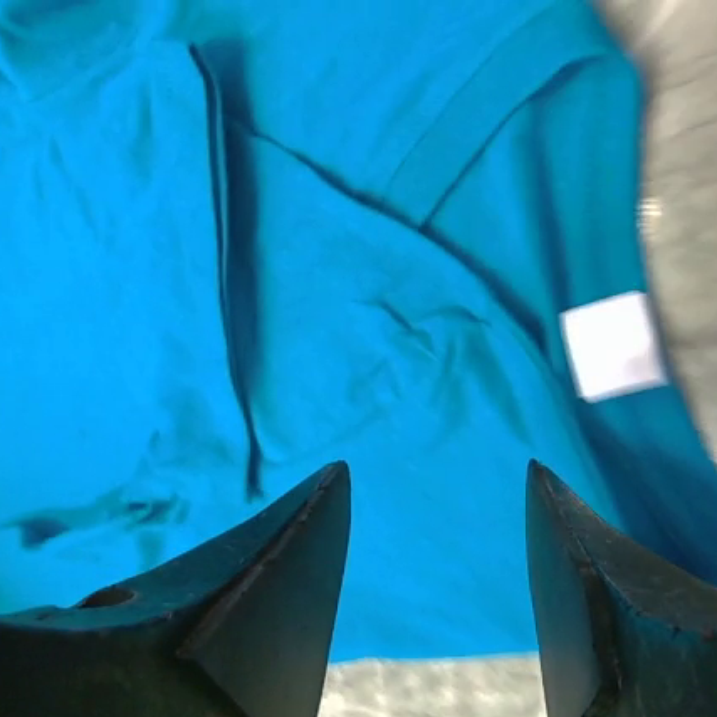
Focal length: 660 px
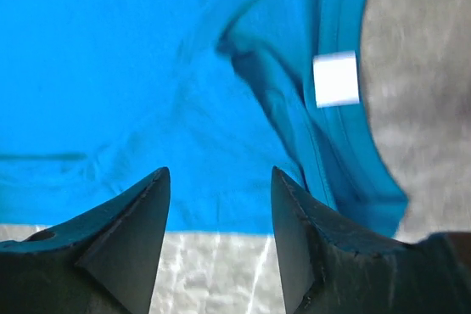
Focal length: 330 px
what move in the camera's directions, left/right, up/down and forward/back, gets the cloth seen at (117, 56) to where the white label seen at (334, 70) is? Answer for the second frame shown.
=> 14.8 cm right / 2.6 cm down / 7.6 cm back
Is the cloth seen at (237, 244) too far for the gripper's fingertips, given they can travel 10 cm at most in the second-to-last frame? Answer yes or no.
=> Yes
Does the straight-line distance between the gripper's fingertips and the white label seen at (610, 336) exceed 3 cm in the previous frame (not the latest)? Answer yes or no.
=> Yes
